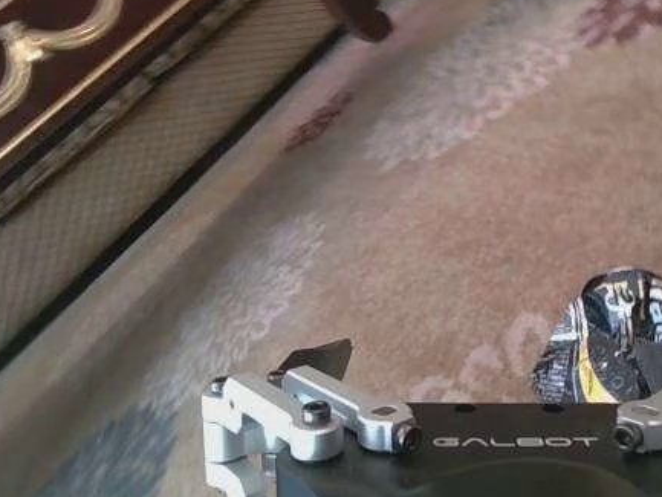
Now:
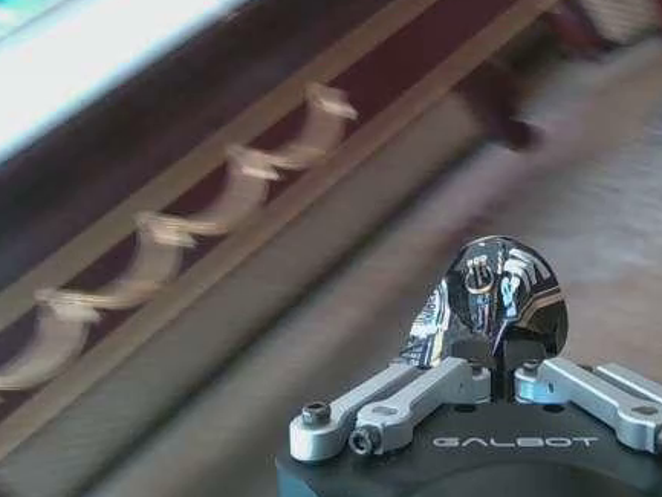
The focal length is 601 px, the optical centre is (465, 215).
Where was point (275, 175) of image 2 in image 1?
[39, 54]
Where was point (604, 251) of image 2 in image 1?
[437, 129]
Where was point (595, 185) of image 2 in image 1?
[436, 68]
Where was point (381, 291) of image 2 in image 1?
[230, 193]
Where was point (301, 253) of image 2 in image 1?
[144, 161]
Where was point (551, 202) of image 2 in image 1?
[395, 88]
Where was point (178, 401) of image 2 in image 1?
[18, 329]
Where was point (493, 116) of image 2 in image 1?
[338, 3]
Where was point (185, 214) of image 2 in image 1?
out of view
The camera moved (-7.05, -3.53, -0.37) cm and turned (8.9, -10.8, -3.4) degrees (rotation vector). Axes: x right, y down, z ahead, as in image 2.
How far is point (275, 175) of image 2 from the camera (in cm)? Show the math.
In image 1: (39, 54)
Lens distortion: small
With the camera's turn undone = (39, 54) rotated by (-8.9, 10.8, 3.4) degrees = (206, 144)
Parallax in x = 206 − 275 = -69 px
Pixels from centre = 206 − 465 = -259 px
Depth = (focal length × move right − pixels from centre × move ahead) ÷ parallax = (601 × (-7.05) − (-259) × (-0.37)) ÷ (-69) = (-4237.05 − 95.83) ÷ (-69) = -4332.88 ÷ (-69) = 62.8 cm
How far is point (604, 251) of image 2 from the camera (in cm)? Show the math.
In image 1: (437, 129)
Lens distortion: small
With the camera's turn undone = (437, 129) rotated by (-8.9, 10.8, 3.4) degrees = (553, 225)
Parallax in x = 553 − 604 = -51 px
Pixels from centre = 553 − 465 = 88 px
Depth = (focal length × move right − pixels from centre × move ahead) ÷ parallax = (601 × (-7.05) − 88 × (-0.37)) ÷ (-51) = (-4237.05 − (-32.56)) ÷ (-51) = -4204.49 ÷ (-51) = 82.4 cm
